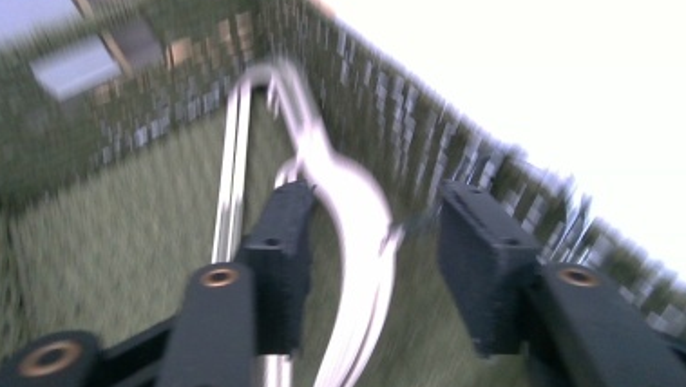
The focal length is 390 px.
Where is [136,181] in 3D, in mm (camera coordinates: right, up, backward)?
(-168, 10, -315)

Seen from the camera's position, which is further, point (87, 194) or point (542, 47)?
point (542, 47)

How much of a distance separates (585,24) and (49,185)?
1.657 ft

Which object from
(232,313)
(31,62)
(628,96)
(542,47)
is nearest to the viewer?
(232,313)

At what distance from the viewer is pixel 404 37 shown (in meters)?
0.397

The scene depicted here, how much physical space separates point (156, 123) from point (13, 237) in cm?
13.6

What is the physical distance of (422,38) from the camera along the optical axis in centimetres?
39.3

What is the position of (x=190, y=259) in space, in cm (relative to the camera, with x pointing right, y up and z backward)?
(-10.6, -4.6, -27.2)

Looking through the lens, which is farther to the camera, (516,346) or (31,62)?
(31,62)

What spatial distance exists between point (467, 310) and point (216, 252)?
220mm

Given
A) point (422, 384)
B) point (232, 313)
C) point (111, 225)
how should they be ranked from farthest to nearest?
point (111, 225), point (422, 384), point (232, 313)

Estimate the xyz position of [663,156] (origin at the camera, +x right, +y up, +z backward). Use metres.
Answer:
(0.235, 0.027, -0.290)

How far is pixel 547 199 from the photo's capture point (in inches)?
6.23

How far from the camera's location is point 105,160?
327mm

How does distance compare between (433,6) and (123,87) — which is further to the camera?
(433,6)

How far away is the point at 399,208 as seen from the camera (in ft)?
0.907

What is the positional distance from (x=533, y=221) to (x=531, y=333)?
10.8cm

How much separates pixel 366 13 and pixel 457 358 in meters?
0.356

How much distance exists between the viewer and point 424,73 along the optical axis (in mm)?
363

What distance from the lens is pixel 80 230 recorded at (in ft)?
0.965

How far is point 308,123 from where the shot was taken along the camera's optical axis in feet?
0.887

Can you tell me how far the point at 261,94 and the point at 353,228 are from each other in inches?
8.24

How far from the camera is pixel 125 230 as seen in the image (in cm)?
29.1
